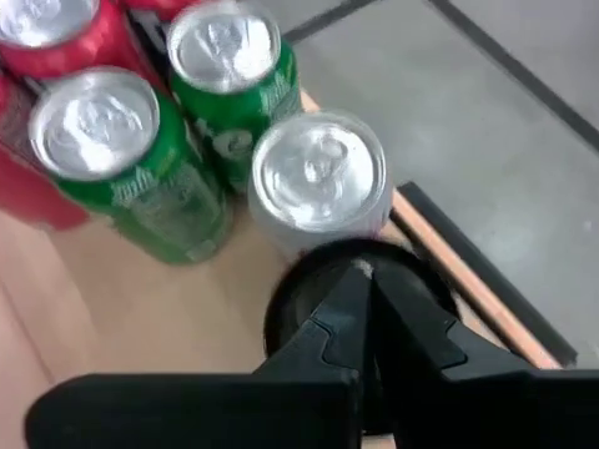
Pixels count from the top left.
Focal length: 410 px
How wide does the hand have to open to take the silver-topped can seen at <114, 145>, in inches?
2.3 inches
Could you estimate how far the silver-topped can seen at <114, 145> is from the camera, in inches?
6.7 inches
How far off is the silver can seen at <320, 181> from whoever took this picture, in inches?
6.5 inches
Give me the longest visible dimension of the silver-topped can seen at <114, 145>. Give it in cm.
12.0 centimetres
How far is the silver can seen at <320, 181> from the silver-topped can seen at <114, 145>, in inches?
3.5 inches
